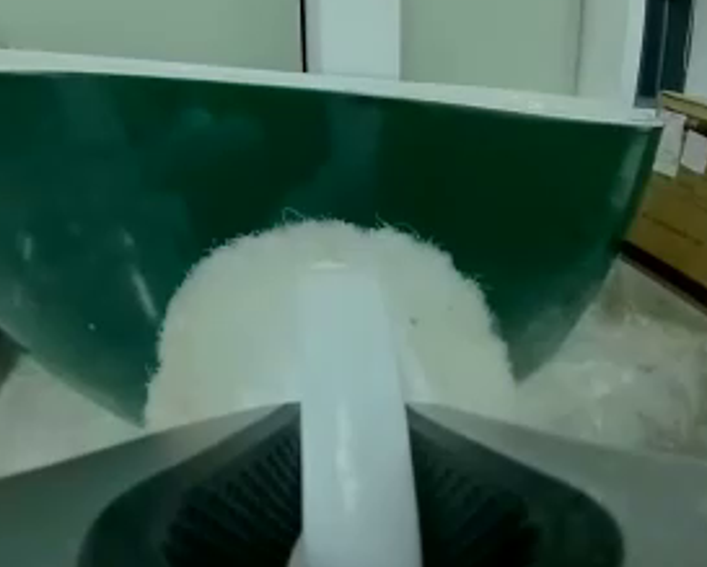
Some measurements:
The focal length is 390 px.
Input: Camera-wise, the spot at (622, 431) or the spot at (690, 314), which is closer?
Output: The spot at (622, 431).
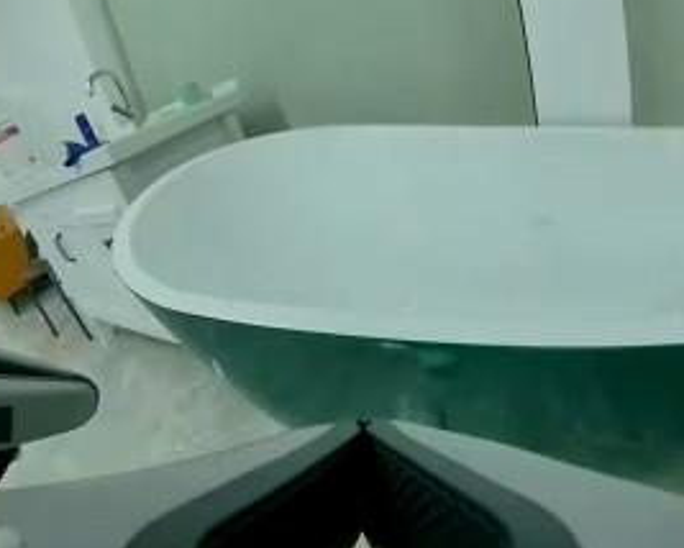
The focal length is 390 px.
Input: Camera-wise, the spot at (188, 144) or the spot at (393, 385), which is closer?
Output: The spot at (393, 385).
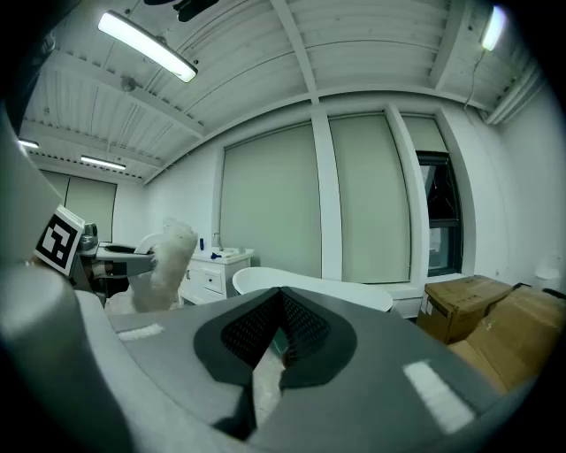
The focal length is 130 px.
Input: Camera-wise, the spot at (232, 112) or the spot at (322, 117), which is closer?
Output: The spot at (322, 117).
